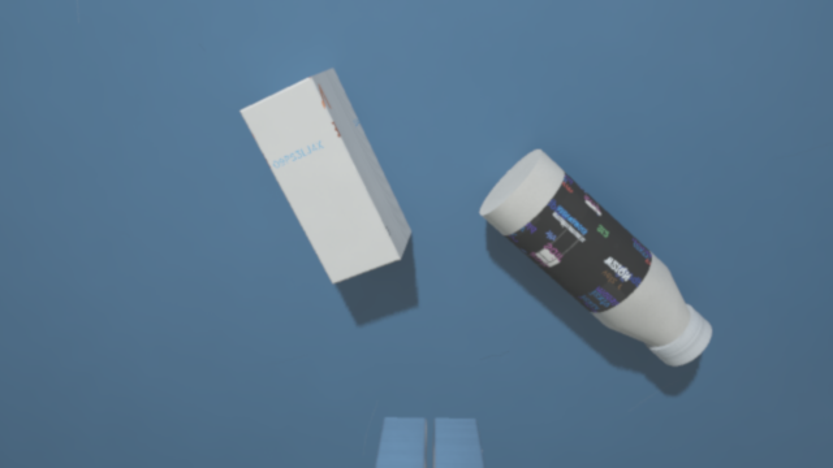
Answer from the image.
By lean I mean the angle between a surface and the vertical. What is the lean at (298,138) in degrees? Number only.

90

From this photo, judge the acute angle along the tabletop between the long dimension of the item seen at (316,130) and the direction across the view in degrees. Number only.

66

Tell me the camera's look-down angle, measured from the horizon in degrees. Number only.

67

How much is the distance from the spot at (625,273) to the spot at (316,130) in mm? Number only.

157

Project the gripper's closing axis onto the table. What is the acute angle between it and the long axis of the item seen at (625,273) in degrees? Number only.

41

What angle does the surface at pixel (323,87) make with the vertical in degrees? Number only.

1

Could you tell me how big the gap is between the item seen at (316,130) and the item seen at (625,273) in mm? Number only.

42

